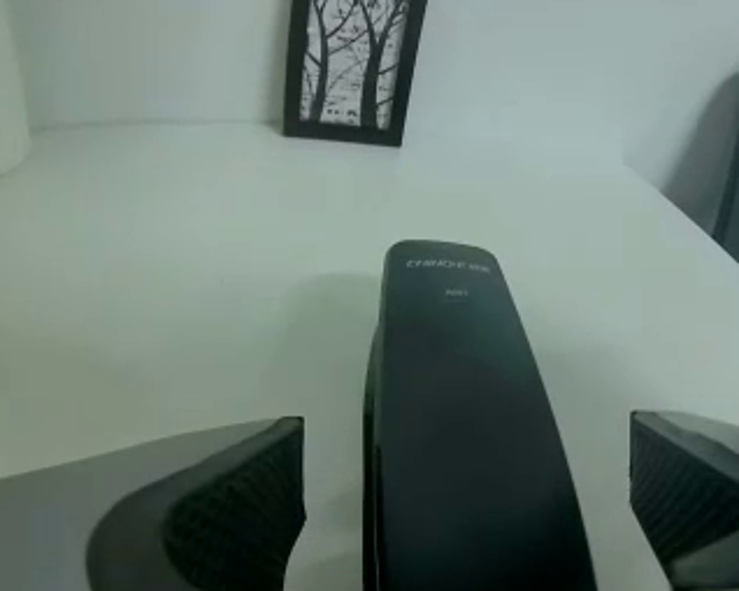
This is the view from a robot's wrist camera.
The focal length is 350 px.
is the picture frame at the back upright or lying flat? Upright, leaning back slightly
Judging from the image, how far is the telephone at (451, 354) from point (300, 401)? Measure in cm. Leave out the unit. 7.8
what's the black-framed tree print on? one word Table
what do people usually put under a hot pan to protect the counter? A trivet
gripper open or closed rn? Open
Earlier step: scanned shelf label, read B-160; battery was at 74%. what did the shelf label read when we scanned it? The shelf label read B-160.
